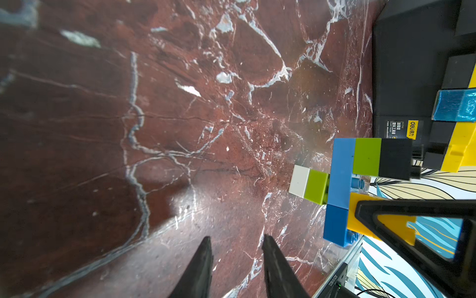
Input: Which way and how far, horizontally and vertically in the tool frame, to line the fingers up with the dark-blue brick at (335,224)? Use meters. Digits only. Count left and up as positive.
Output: [-0.095, -0.046]
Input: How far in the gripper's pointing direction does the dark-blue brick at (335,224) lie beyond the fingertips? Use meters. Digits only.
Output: 0.050
